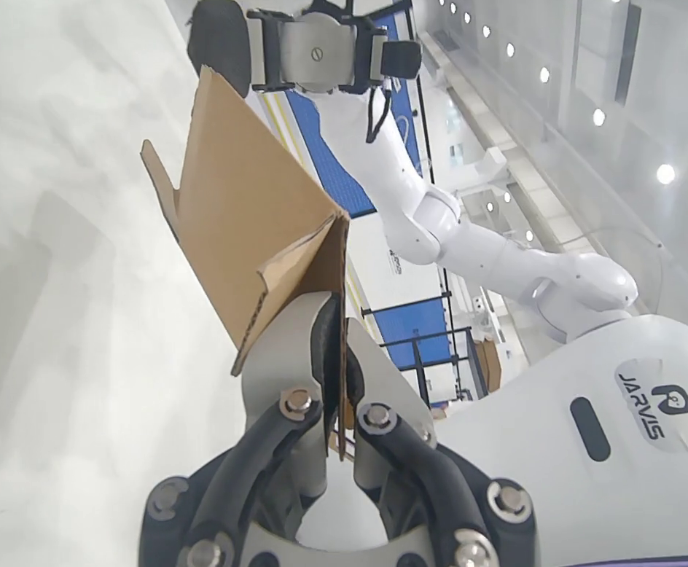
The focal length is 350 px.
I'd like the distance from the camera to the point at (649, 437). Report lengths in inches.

11.7 in

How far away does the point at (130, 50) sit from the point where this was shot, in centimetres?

39.3 cm

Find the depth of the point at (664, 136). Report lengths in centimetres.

349.6 cm

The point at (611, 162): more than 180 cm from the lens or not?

yes

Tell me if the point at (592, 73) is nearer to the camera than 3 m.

no

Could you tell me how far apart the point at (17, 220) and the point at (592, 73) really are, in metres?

5.629 m

